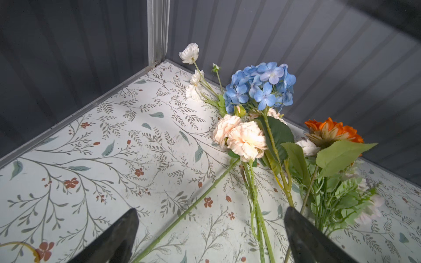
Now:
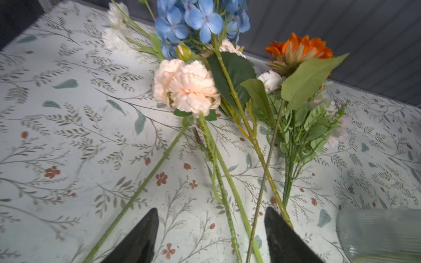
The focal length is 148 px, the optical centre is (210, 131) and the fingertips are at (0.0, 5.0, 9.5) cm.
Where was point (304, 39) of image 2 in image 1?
[339, 124]
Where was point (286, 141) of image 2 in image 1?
[316, 202]
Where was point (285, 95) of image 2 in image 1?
[320, 163]
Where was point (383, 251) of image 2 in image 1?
out of view
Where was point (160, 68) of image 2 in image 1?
[224, 119]
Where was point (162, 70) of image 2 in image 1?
[225, 121]
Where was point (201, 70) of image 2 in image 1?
[256, 128]
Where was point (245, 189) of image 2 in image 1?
[274, 236]
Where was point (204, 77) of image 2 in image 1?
[258, 134]
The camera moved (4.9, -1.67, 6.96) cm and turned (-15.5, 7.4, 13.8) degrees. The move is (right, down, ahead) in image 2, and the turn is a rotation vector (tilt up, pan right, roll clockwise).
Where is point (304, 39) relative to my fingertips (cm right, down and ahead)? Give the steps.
In image 1: (339, 124)
Lens distortion: small, but non-square pixels can throw off triangulation
Depth by eye ≈ 20.3 cm
Right of the camera ≈ 13.0 cm
Down from the camera ≈ -11.9 cm
From the fingertips = (right, down, depth) − fingertips = (13.0, -11.9, 20.3) − (0.0, 5.0, 9.5) = (13.0, -16.9, 10.8) cm
Between the fingers? no
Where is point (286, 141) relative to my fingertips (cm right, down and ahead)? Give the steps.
In image 1: (316, 202)
Lens distortion: small
Corrected for the turn = (316, 202) rotated by (15.5, -7.4, -13.8) degrees = (291, 133)
Disparity in y = 133 − 141 = -8 px, too small to triangulate
Depth by eye ≈ 24.7 cm
Right of the camera ≈ 12.7 cm
Down from the camera ≈ 1.5 cm
From the fingertips = (right, down, depth) − fingertips = (12.7, 1.5, 24.7) − (0.0, 5.0, 9.5) = (12.7, -3.5, 15.2) cm
Between the fingers? no
